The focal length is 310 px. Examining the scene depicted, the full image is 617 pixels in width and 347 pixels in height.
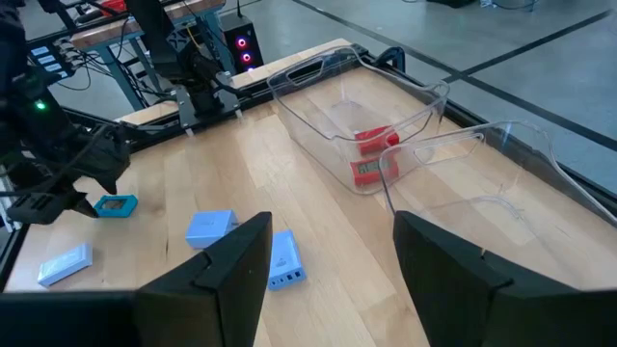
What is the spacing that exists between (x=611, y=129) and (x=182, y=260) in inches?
82.98

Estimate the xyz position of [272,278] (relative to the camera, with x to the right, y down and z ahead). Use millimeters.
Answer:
(-39, 118, 347)

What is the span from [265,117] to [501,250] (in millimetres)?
465

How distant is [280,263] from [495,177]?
0.998ft

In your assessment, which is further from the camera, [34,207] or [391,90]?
[391,90]

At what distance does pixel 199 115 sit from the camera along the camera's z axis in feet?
2.114

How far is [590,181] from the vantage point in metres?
0.361

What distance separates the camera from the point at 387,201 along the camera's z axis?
16.62 inches

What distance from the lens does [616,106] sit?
1.702 meters

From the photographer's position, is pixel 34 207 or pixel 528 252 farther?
pixel 34 207

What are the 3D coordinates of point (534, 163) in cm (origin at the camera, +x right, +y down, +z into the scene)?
(29.8, -1.0, 40.6)

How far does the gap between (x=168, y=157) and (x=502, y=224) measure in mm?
558

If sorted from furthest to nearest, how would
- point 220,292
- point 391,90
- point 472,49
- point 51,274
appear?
point 472,49 > point 391,90 > point 51,274 > point 220,292

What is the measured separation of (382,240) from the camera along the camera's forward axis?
381 millimetres

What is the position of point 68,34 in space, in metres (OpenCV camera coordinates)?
(-1.220, -0.702, 1.588)

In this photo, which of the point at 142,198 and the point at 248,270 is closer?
the point at 248,270

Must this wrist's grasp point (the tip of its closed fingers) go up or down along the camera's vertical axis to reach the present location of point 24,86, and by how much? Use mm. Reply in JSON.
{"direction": "up", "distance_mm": 115}

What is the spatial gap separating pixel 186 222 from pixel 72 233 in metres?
0.200

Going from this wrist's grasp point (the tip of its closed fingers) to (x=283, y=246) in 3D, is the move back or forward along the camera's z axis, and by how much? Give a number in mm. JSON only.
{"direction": "forward", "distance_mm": 262}

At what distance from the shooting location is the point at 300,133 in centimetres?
57.1

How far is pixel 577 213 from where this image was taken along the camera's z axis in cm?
35.5

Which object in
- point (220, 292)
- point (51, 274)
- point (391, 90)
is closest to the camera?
point (220, 292)

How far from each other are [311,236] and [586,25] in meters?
3.156

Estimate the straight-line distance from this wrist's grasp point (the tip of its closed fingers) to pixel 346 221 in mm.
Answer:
310

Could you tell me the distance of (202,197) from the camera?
49.8 centimetres

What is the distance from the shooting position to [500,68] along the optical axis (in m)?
2.188

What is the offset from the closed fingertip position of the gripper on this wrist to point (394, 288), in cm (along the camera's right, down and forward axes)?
(8.4, 10.8, 22.7)
